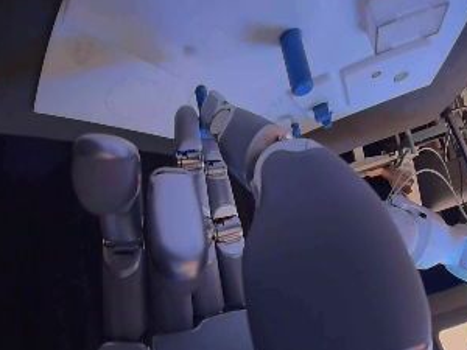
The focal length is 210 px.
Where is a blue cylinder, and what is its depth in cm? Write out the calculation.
Location: (299, 77)
Edges: (288, 31), (304, 94)
Apparent size = √((304 - 288)² + (94 - 31)²) = 65 px
True size ≈ 4.0 cm
Depth = focal length · true size / apparent size = 210 · 4.0 / 65 = 12.9 cm
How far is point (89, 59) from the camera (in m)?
0.110
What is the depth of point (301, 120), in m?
0.343
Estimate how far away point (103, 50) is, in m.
0.110
